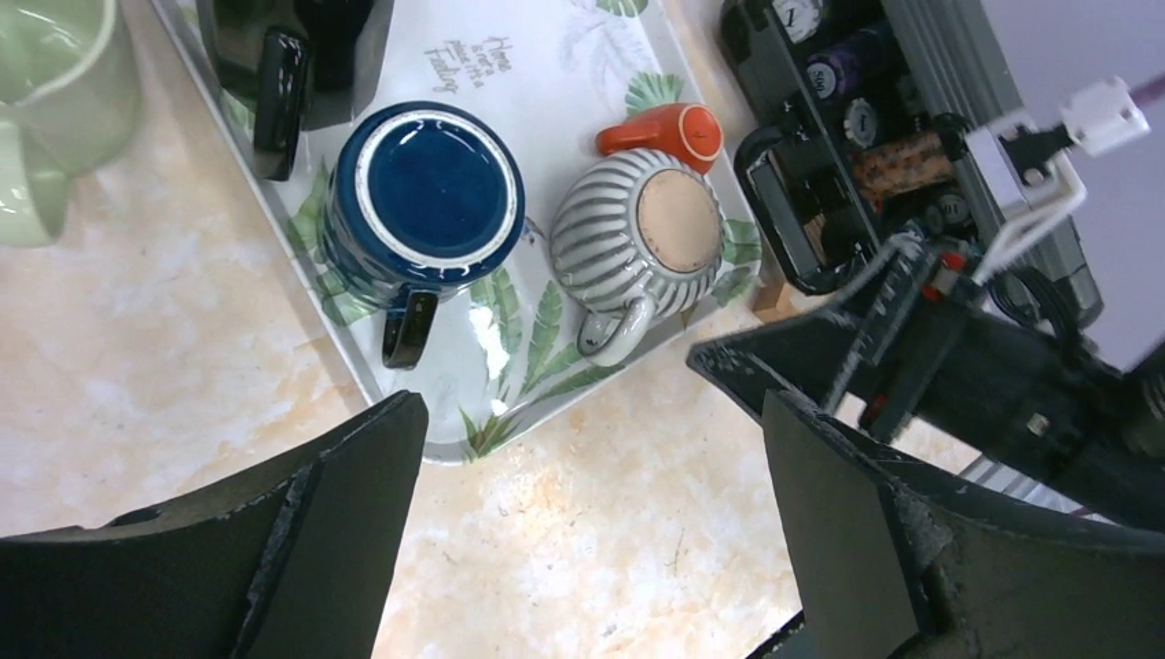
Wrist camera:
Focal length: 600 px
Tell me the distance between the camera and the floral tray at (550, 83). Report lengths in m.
Approx. 0.391 meters
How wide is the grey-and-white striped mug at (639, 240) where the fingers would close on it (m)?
Approx. 0.104 meters
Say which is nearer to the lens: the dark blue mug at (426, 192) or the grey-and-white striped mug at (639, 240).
The dark blue mug
